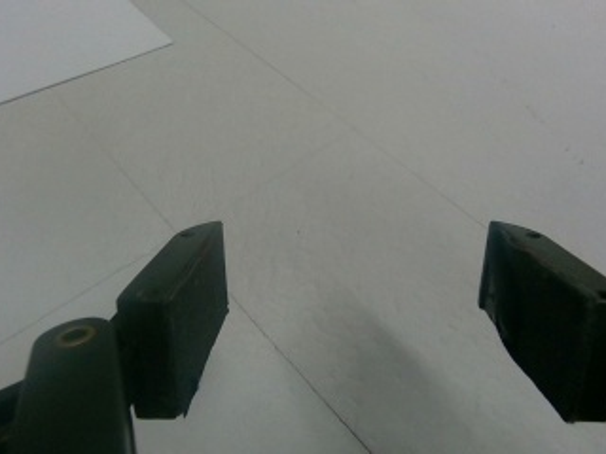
<question>How far from the camera would you say the paper near (19, 48) is? Reply in plain English.</question>
<answer>From where the picture was taken, the paper near (19, 48) is about 19.9 cm away.</answer>
<question>For the log: distance between the spot at pixel (455, 400) and the spot at pixel (197, 23)? Reply in plain English.</question>
<answer>distance from the spot at pixel (455, 400) to the spot at pixel (197, 23) is roughly 21.9 cm</answer>
<question>Determine whether the spot at pixel (319, 345) or the spot at pixel (197, 23) is closer to the camera. Reply in plain English.</question>
<answer>For the spot at pixel (319, 345) versus the spot at pixel (197, 23), closer to the camera is the spot at pixel (319, 345).</answer>
<question>Depth check: which is nearer the camera, the spot at pixel (178, 371) or the spot at pixel (207, 176)? Reply in plain English.</question>
<answer>Weighing the spot at pixel (178, 371) against the spot at pixel (207, 176) for camera distance, the nearer is the spot at pixel (178, 371).</answer>
